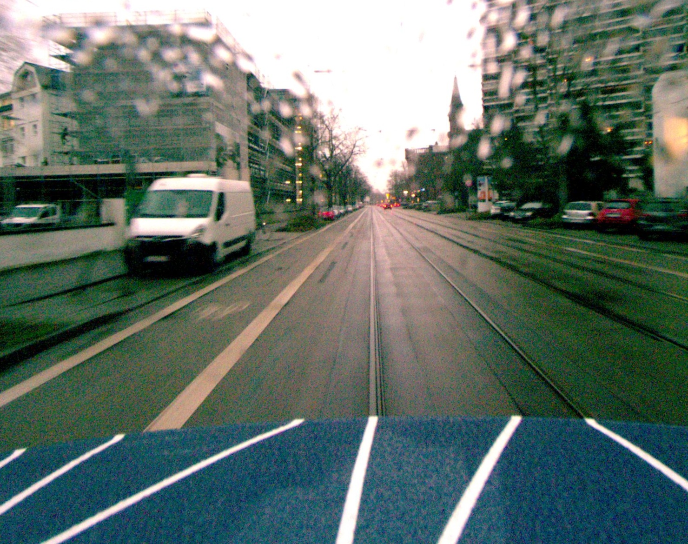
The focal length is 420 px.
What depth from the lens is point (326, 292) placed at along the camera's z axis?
27.1 feet

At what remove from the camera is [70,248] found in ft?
42.9

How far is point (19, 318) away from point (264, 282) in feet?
13.6

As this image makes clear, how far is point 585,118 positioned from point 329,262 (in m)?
21.9

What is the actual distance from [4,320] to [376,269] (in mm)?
6997

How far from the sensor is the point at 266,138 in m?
64.2

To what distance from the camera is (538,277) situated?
28.7 feet

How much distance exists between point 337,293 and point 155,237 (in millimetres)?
4716

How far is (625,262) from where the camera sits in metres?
10.4

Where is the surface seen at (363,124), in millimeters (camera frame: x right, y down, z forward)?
(2377, -17336, 47753)

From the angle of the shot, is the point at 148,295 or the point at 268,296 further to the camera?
the point at 148,295

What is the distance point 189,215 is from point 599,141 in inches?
1041

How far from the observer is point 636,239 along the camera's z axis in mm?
15625

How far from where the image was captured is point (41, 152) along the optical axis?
53574 mm

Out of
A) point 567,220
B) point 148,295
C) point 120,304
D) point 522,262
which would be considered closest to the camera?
point 120,304

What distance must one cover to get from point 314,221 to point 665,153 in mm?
29829

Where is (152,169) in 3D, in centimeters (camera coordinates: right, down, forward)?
(-1807, -987, 4055)

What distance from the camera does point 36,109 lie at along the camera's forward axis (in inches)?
2096

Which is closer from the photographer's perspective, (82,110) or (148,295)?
(148,295)

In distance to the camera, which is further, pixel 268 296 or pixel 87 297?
pixel 87 297

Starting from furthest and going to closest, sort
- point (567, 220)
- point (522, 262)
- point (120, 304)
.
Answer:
1. point (567, 220)
2. point (522, 262)
3. point (120, 304)

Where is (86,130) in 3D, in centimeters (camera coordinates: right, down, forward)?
(-2647, -1475, 4405)

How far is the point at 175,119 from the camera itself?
149ft
